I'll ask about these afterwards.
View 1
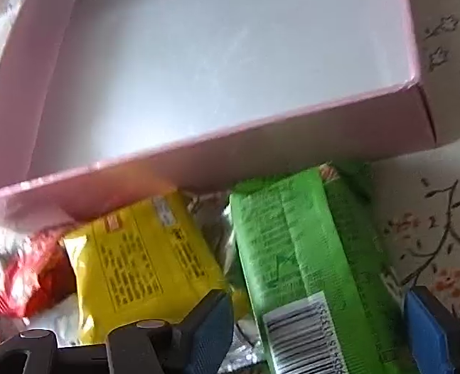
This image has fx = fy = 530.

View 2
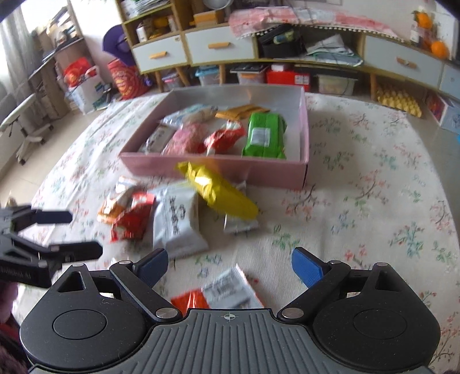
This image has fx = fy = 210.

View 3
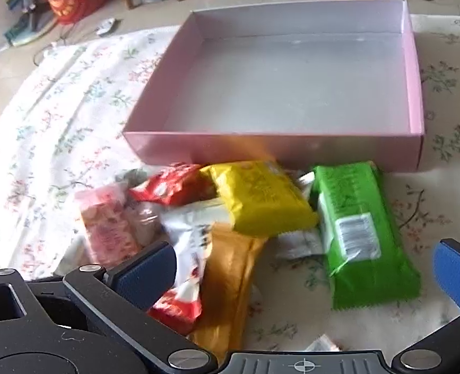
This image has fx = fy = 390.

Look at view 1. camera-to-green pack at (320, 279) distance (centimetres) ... 16
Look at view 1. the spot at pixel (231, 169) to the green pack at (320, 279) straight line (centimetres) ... 7
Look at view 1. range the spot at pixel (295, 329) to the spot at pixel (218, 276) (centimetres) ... 4
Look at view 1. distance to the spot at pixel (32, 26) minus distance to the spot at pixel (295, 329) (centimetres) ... 19
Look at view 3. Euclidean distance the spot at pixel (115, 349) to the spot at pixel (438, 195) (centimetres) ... 27
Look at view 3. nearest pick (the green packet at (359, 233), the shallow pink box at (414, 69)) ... green packet
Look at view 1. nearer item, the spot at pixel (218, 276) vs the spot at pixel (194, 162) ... spot at pixel (218, 276)
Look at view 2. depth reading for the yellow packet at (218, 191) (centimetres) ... 18
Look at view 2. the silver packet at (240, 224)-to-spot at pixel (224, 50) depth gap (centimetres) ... 70
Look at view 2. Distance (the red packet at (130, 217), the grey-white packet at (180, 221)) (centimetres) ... 6
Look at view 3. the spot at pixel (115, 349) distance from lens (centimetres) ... 6
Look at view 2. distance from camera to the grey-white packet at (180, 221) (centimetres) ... 21
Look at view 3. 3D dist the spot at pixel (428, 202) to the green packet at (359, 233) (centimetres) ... 8
